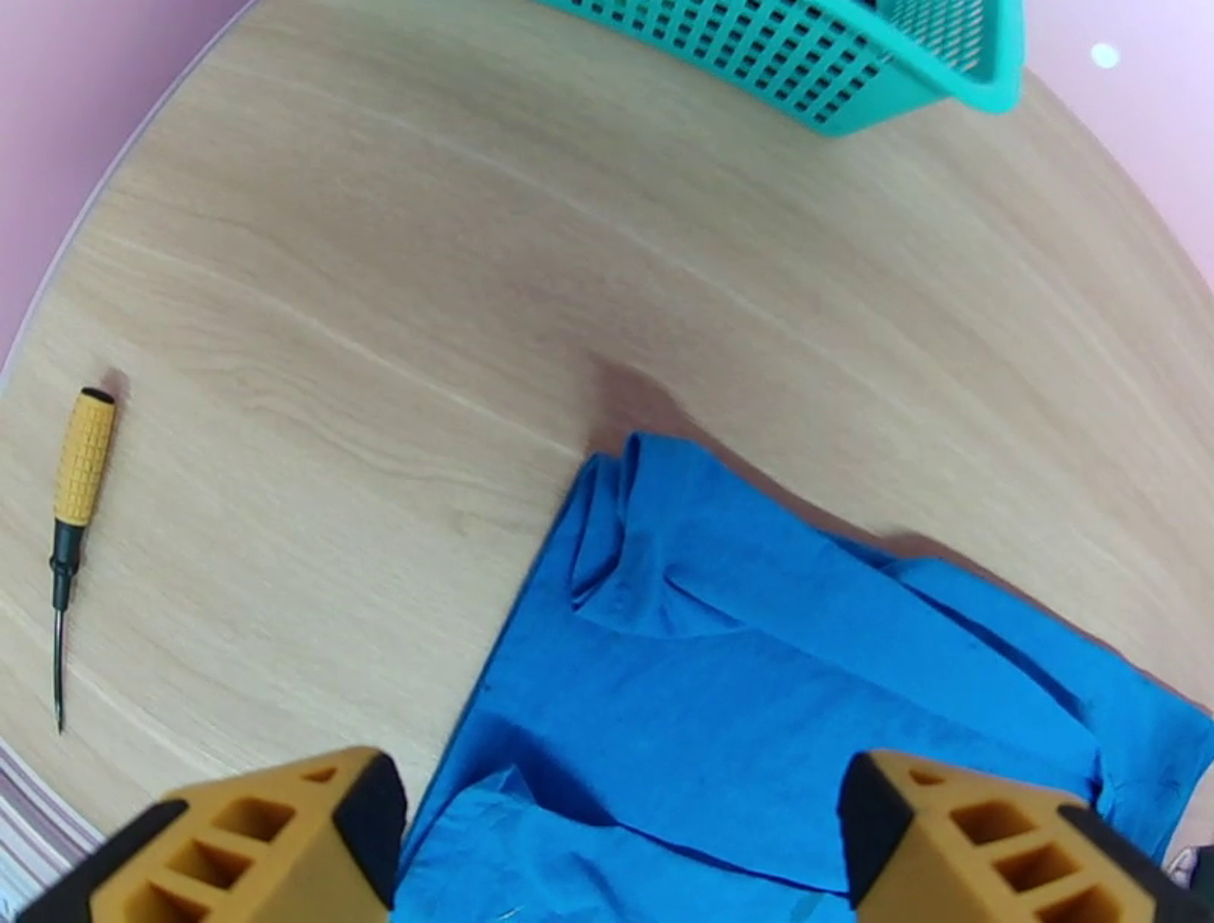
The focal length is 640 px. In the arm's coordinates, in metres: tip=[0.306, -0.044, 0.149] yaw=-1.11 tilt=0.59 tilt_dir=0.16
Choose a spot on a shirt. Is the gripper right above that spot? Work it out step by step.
Shirt: pixel (789, 683)
Going straight down, the gripper lands at: (541, 637)
Error right in the picture ≈ 0.101 m
Error up in the picture ≈ -0.024 m
Picture right, in the arm's axes = (cos(yaw), sin(yaw)) = (cos(-1.11), sin(-1.11)) = (0.445, -0.896)
Picture up, in the arm's axes = (-sin(yaw), cos(yaw)) = (0.896, 0.445)
Move = error right · picture right + error up · picture up = 0.101 · (0.445, -0.896) + (-0.024) · (0.896, 0.445) = (0.023, -0.101) m
New position = tip + move = (0.306, -0.044) + (0.023, -0.101) = (0.329, -0.145) m
Distance to move = √(0.023² + (-0.101)²) = 0.104 m
Lined up (within 0.02 m)? 0.104 ≥ 0.02, so no
